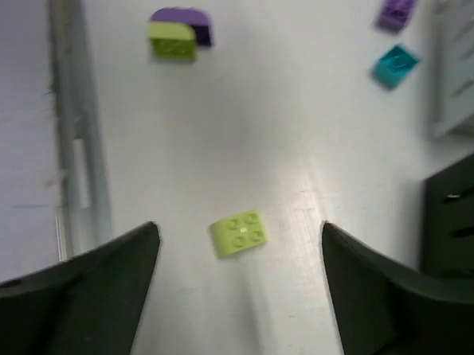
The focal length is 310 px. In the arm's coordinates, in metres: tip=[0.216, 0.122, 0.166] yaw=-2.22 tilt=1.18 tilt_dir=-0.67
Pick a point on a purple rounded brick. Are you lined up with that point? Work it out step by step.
Purple rounded brick: pixel (194, 17)
Going straight down, the gripper lands at: (236, 260)
Offset right in the picture ≈ -0.053 m
Offset up in the picture ≈ 0.256 m
Picture right, in the arm's axes = (cos(yaw), sin(yaw)) = (cos(-2.22), sin(-2.22)) = (-0.605, -0.797)
Picture up, in the arm's axes = (-sin(yaw), cos(yaw)) = (0.797, -0.605)
Move = offset right · picture right + offset up · picture up = -0.053 · (-0.605, -0.797) + 0.256 · (0.797, -0.605) = (0.236, -0.113) m
Target = tip + move = (0.216, 0.122) + (0.236, -0.113) = (0.452, 0.009) m
Length of the move = √(0.236² + (-0.113)²) = 0.262 m
Lined up (within 0.02 m)? 0.262 ≥ 0.02, so no
